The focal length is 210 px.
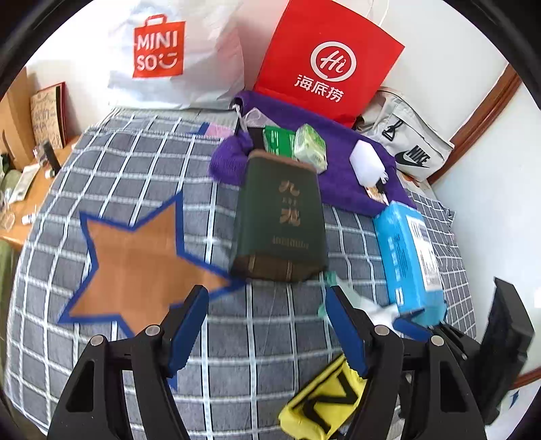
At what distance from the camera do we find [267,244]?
0.159 meters

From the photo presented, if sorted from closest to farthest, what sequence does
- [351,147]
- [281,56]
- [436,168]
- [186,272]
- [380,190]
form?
[186,272] → [281,56] → [380,190] → [351,147] → [436,168]

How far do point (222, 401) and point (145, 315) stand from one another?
0.340ft

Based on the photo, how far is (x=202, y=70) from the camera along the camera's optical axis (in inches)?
8.54

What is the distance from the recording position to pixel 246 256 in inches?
6.03

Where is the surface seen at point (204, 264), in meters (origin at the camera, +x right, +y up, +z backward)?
(-0.061, -0.029, -0.195)

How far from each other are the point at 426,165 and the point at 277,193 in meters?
0.527

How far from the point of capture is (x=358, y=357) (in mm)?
66

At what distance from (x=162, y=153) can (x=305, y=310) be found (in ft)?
0.867

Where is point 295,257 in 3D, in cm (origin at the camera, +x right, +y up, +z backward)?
(2.2, -1.7, -16.0)

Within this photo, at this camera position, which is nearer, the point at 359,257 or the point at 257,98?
the point at 359,257

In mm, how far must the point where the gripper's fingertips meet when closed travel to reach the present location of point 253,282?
75

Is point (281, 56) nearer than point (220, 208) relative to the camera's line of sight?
No

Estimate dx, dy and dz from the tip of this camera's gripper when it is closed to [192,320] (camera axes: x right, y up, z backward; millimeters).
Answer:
(-35, -6, 42)

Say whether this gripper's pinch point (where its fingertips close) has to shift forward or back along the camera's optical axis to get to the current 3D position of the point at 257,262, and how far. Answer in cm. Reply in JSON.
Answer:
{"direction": "forward", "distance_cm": 3.4}

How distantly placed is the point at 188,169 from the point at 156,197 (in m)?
0.057

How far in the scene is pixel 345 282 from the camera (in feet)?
0.788

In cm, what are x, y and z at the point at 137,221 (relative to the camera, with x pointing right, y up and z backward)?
(-13.6, 1.4, -18.8)

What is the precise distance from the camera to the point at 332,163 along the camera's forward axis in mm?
340

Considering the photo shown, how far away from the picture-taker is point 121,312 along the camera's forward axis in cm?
14.5

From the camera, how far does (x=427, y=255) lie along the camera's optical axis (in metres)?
0.238

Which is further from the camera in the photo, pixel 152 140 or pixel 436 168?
pixel 436 168

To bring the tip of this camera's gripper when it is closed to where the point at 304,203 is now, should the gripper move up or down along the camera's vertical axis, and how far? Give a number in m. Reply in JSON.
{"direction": "up", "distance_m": 0.064}

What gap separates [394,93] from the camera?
12.44 inches

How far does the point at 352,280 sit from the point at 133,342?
9.59 inches

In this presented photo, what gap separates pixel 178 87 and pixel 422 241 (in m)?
0.434

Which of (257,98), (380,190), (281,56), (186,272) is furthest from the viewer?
(380,190)
